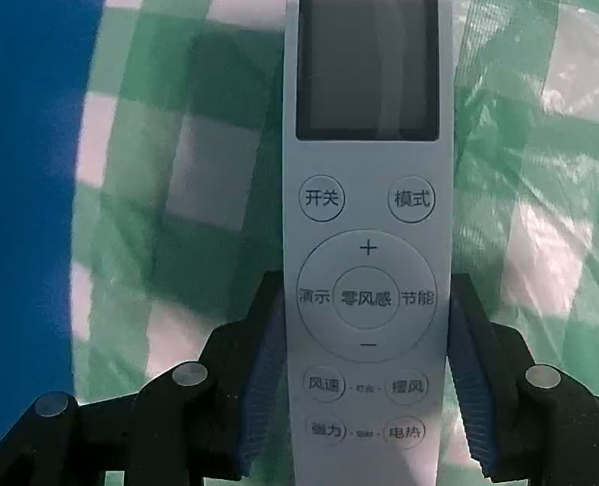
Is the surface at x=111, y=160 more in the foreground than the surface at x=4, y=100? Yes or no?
No.
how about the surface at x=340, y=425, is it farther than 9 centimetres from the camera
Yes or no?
Yes.
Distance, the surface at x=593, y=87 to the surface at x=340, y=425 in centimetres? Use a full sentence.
distance from the surface at x=593, y=87 to the surface at x=340, y=425 is roughly 11.3 centimetres
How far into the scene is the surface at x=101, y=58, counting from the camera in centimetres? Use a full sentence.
Relative to the camera, the surface at x=101, y=58 sits at a depth of 13.8 centimetres.
